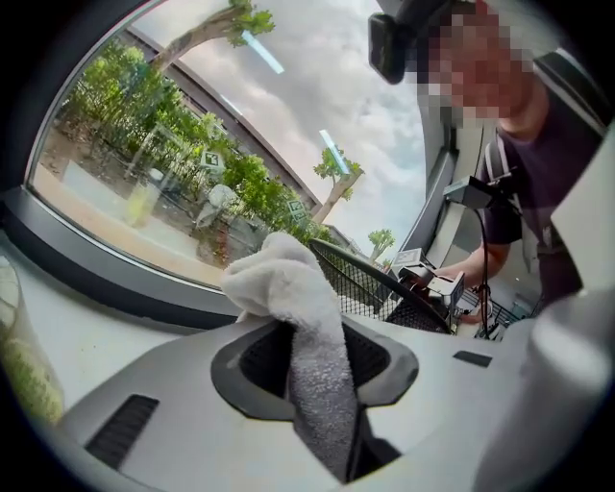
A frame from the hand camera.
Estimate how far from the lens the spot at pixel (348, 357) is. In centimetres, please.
About 8.1 centimetres.
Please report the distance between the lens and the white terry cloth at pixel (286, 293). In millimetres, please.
About 82 millimetres.
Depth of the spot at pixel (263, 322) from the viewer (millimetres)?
About 84 millimetres.
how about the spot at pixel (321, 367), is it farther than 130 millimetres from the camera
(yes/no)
No.
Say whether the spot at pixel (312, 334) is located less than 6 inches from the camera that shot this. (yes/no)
Yes.
